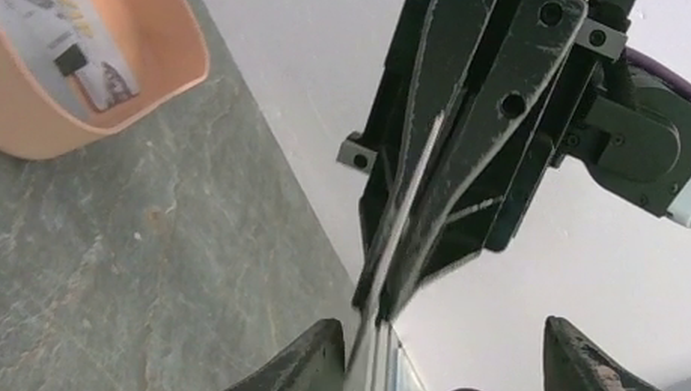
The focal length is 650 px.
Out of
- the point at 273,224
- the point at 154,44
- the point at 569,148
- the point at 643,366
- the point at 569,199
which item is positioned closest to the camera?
the point at 569,148

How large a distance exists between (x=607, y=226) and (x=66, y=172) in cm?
54.9

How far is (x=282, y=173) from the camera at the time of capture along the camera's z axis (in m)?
0.62

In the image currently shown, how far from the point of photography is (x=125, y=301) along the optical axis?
0.34 metres

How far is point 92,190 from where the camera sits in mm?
353

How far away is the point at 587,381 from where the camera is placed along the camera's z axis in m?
0.10

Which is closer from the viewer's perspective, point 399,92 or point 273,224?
point 399,92

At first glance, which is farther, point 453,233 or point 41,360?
point 41,360

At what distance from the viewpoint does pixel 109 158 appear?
1.237 feet

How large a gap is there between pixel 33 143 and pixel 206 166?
7.60 inches

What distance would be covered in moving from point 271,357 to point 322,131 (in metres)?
0.28

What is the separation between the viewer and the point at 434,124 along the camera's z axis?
207 mm

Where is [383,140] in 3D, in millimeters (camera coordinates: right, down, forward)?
(15, -21, 255)

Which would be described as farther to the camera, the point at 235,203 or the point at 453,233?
the point at 235,203

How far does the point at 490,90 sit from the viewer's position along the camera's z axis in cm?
20.9

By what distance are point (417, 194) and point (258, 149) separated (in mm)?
397

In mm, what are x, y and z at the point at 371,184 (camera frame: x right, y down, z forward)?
(11, -4, 257)

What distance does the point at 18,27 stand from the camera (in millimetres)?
333

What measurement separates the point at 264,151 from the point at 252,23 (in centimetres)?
12.6

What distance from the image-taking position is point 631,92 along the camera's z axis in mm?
290

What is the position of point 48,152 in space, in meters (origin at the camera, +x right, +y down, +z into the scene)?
(-0.124, -0.017, 0.302)

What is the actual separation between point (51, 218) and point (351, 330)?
37.2 centimetres

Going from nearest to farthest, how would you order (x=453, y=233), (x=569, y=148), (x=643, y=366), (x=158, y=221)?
(x=453, y=233) → (x=569, y=148) → (x=158, y=221) → (x=643, y=366)
